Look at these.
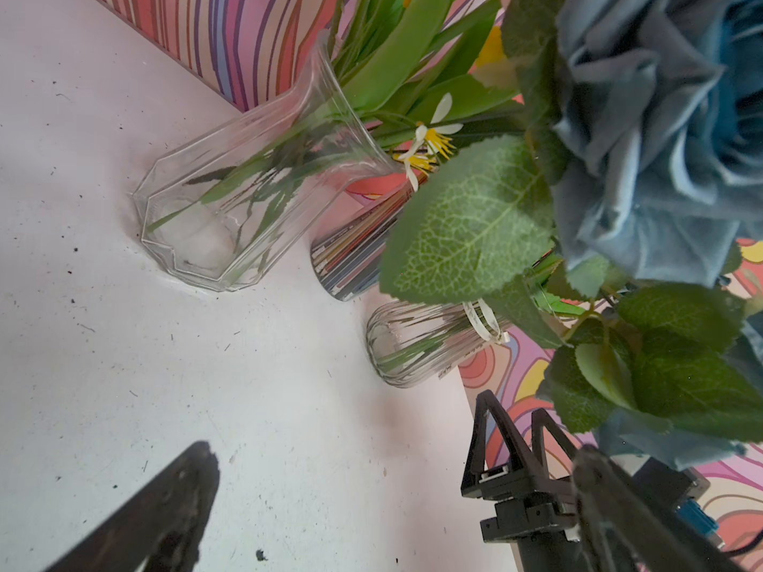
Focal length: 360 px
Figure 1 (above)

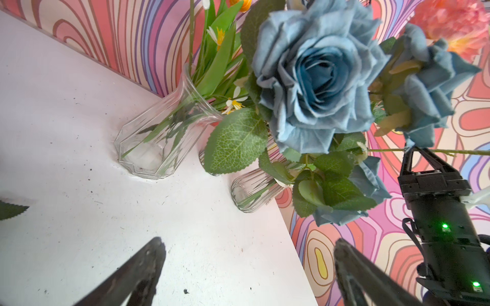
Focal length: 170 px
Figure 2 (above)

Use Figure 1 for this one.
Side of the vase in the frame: left.
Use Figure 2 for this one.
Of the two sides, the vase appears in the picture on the left.
